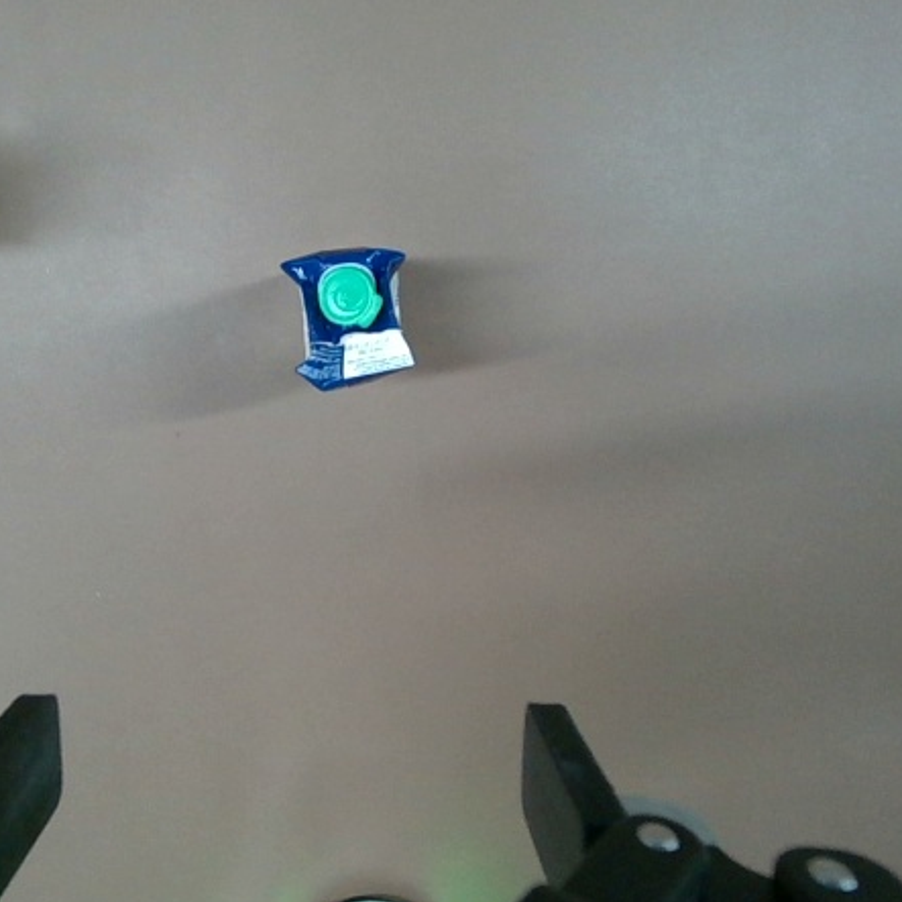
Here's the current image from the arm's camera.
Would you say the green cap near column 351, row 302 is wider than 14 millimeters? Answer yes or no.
Yes.
